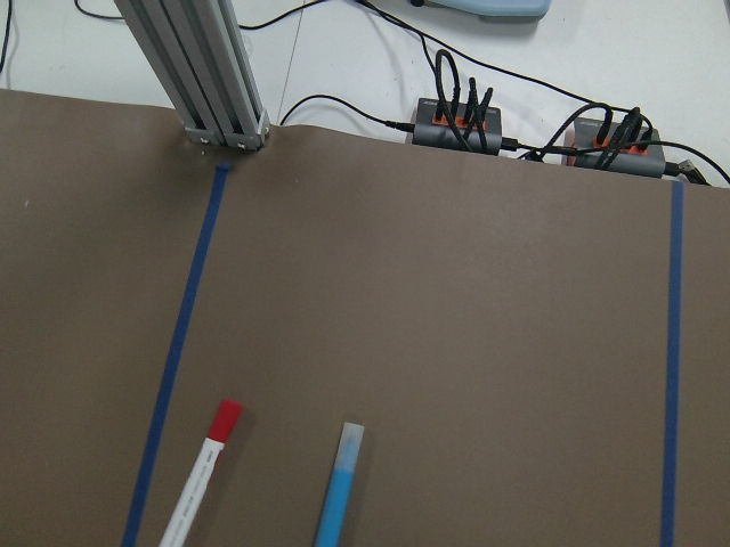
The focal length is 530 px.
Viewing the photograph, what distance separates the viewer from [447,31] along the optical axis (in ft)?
1.936

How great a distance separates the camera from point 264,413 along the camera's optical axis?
1.371 feet

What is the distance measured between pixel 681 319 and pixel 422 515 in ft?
0.877

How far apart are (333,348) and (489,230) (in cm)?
16.5

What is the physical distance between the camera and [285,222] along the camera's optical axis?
0.447 metres

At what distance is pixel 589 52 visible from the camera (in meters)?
0.594

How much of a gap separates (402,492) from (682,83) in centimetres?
53.7

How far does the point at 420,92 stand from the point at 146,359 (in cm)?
37.8

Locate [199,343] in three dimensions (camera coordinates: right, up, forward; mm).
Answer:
(-135, -58, 427)

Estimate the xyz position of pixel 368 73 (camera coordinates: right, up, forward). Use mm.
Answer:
(4, 215, 570)

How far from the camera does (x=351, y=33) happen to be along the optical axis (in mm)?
586

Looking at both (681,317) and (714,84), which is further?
(714,84)

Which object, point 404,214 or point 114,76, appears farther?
point 114,76

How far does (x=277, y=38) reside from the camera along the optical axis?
578mm

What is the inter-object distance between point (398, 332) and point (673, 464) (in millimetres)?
242

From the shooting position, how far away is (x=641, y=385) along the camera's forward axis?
0.428 meters

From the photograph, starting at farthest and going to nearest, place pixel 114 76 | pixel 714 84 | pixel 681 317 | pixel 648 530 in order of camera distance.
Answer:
pixel 714 84
pixel 114 76
pixel 681 317
pixel 648 530

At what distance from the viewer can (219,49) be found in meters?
0.346

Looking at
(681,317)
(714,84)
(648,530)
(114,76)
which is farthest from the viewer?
(714,84)

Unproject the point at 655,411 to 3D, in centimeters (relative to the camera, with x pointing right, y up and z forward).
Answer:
(23.4, -11.4, 42.4)

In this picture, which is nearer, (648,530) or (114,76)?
(648,530)

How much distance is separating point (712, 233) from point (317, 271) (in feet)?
1.119

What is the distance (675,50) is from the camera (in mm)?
598
